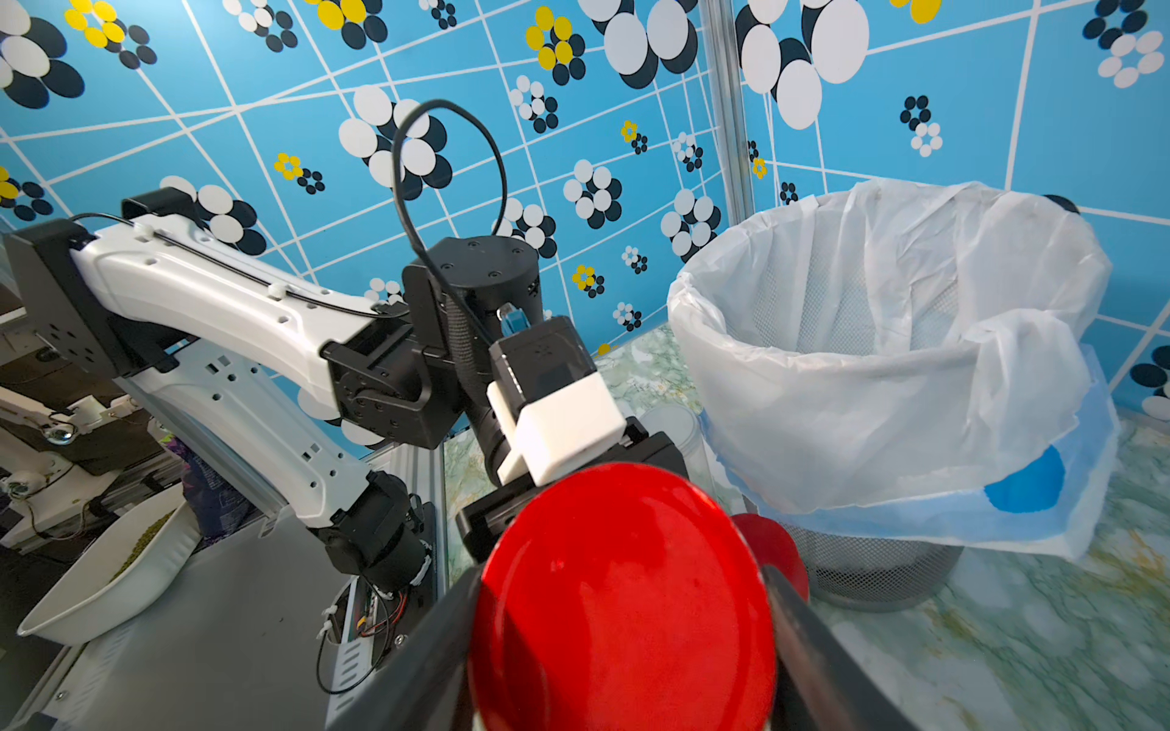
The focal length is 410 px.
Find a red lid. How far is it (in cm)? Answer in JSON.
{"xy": [623, 620], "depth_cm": 7.6}
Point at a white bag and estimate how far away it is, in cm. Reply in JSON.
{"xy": [879, 321], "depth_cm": 37.8}
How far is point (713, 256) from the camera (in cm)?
34.7
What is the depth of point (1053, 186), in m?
0.42
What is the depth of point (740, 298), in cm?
37.7
